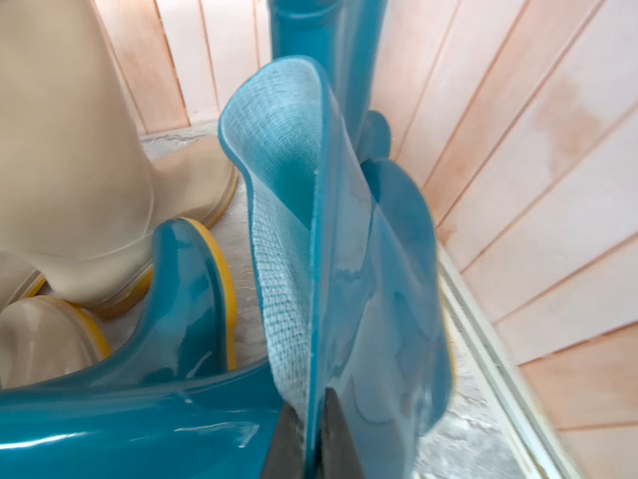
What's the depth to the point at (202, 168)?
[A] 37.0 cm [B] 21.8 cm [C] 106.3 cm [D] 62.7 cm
[A] 37.0 cm
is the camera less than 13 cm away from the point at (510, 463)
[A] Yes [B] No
[B] No
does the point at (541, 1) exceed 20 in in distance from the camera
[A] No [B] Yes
[A] No
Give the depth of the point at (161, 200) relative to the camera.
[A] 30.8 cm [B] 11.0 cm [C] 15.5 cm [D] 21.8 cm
[A] 30.8 cm
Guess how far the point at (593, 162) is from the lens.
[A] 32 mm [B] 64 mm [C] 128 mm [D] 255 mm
[D] 255 mm
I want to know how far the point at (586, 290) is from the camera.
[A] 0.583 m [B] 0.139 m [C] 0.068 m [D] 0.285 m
[D] 0.285 m
